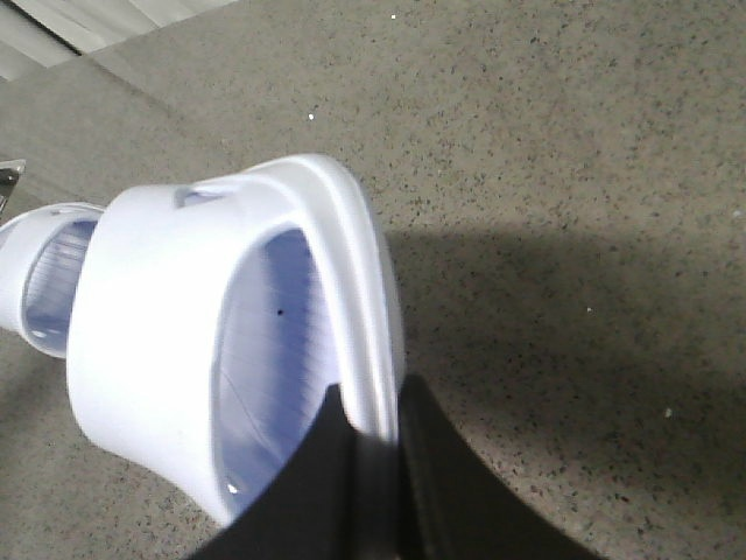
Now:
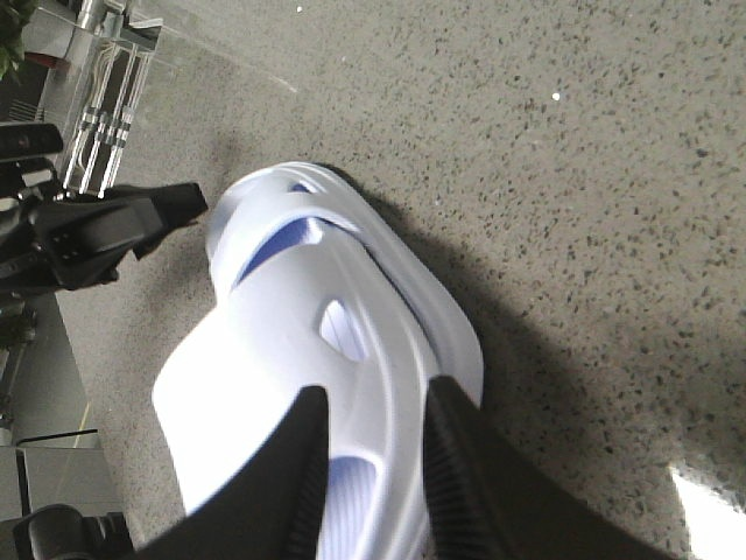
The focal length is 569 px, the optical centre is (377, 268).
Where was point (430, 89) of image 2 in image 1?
hidden
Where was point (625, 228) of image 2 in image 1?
[494, 263]
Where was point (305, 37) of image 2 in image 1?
[213, 170]
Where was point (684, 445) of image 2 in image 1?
[552, 377]
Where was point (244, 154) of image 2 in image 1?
hidden
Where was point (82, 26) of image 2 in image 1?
out of view
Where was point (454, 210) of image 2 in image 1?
hidden
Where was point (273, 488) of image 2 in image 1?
on the gripper
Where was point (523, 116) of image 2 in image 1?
[415, 208]
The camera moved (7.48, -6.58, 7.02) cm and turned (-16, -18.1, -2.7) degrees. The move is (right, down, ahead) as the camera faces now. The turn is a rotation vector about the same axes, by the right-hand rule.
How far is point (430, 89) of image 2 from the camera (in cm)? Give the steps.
In image 1: hidden, so can't triangulate
Estimated depth ≈ 29.7 cm
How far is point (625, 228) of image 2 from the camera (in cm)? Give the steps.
In image 1: (494, 263)
Lens distortion: small
Corrected for the turn = (494, 263) rotated by (16, 18.1, 2.7) degrees = (718, 98)
Disparity in y = 98 − 228 = -130 px
Pixels from centre = 98 − 268 = -170 px
Depth = (focal length × move down − pixels from centre × move ahead) / disparity = (569 × (-6.58) − (-170) × 7.02) / (-130) = (-3744.02 − (-1193.4)) / (-130) = -2550.62 / (-130) = 19.6 cm
